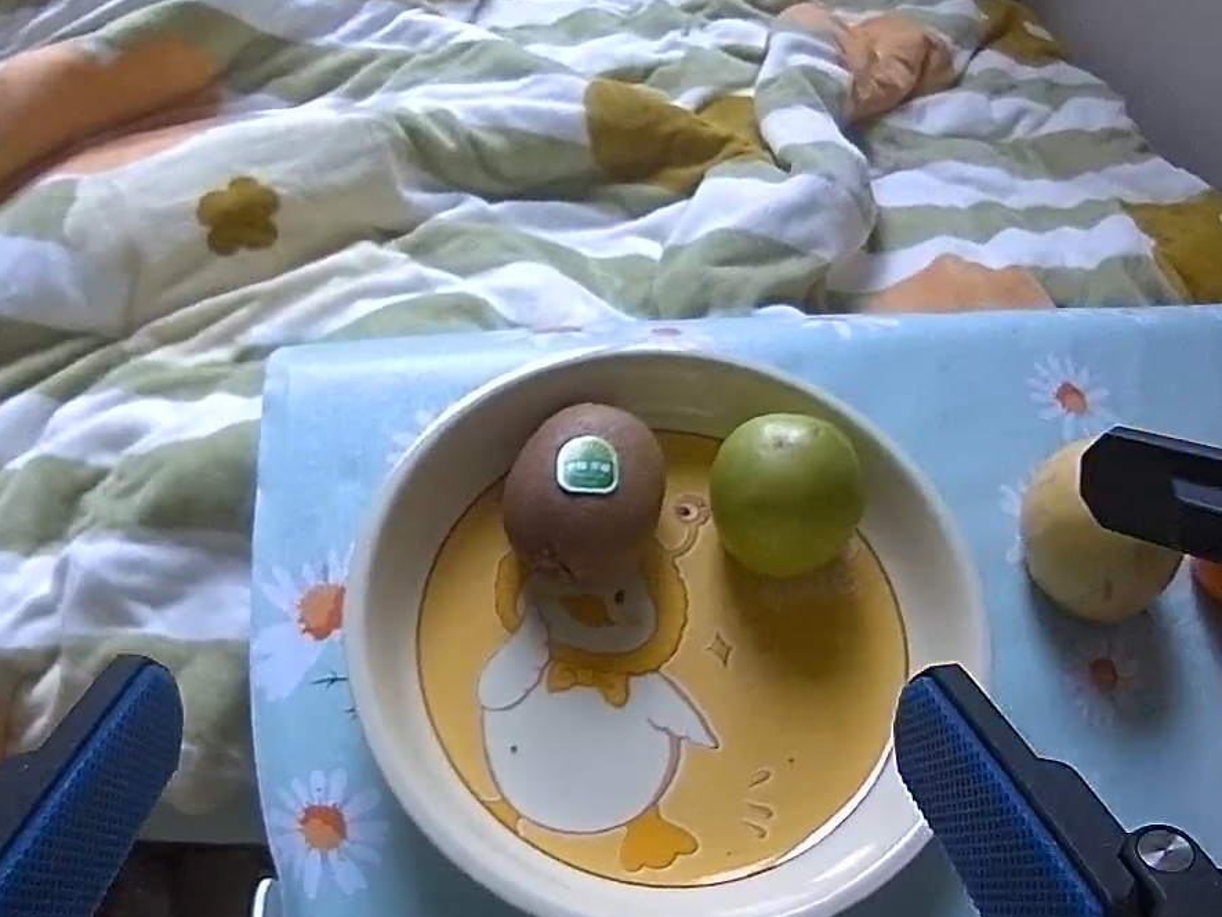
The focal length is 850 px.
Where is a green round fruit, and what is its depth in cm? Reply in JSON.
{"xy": [787, 473], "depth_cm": 25.3}
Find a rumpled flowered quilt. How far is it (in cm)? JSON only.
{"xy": [274, 200], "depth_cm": 62.0}
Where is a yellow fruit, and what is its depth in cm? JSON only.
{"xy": [1095, 553], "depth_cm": 24.9}
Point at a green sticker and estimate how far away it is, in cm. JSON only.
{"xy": [584, 477], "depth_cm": 25.6}
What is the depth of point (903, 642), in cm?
26.2
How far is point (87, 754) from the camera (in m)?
0.084
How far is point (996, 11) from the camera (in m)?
0.994
